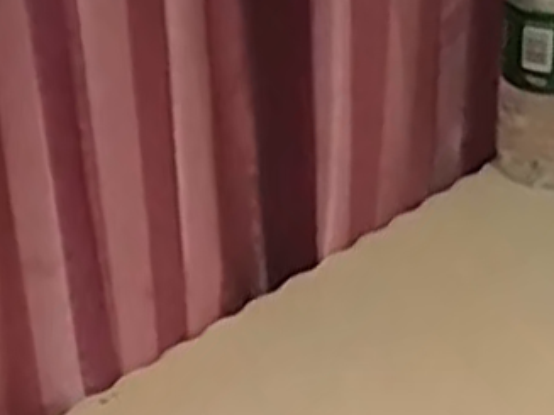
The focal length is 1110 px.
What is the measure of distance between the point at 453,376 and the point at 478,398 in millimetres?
25

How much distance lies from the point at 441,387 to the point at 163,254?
0.210m

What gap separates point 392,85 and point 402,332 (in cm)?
19.2

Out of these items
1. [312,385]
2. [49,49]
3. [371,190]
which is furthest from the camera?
[371,190]

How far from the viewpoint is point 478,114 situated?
101.3 cm

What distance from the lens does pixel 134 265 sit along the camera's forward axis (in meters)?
0.752

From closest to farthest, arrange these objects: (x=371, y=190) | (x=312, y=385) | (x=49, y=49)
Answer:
(x=49, y=49) → (x=312, y=385) → (x=371, y=190)

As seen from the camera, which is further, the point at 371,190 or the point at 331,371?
the point at 371,190

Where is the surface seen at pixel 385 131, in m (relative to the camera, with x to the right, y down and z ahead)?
(0.084, -0.058, 0.864)

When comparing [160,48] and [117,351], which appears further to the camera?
[117,351]

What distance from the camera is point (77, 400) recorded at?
30.35 inches

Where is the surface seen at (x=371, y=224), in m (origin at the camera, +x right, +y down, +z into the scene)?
(0.077, 0.014, 0.907)

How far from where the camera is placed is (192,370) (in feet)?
2.475

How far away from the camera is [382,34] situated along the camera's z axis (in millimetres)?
817

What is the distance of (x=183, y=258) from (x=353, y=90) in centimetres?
18.1

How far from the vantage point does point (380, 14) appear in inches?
31.88

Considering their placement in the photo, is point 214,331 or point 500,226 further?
point 500,226

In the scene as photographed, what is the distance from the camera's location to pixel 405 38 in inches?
32.79

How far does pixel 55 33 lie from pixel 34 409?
25.8 centimetres

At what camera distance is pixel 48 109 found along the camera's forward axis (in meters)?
0.666

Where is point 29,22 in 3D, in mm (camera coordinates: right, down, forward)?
(-141, -105, 641)

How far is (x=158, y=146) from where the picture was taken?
2.362 feet

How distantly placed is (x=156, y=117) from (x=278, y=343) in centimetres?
17.9
